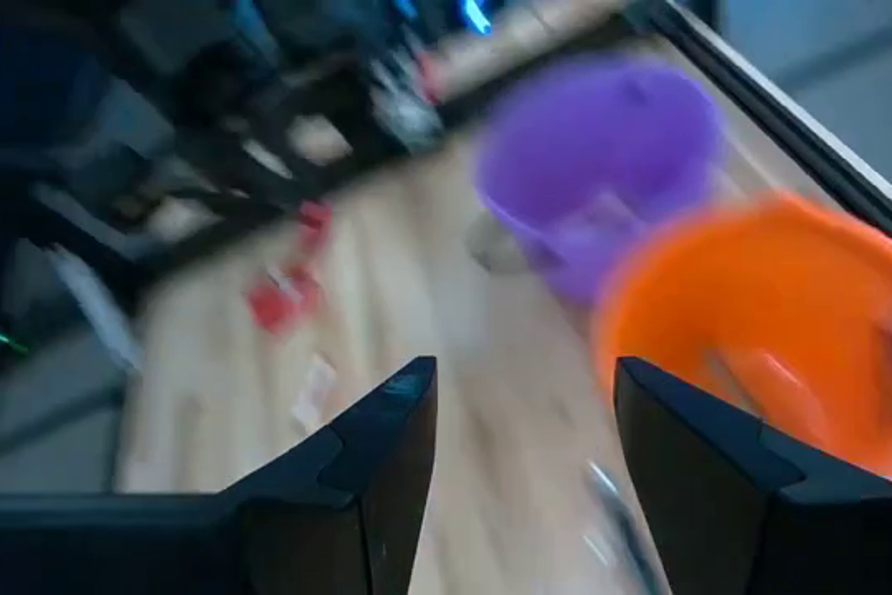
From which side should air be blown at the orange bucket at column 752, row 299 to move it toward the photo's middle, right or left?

right

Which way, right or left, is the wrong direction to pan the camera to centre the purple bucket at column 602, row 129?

left

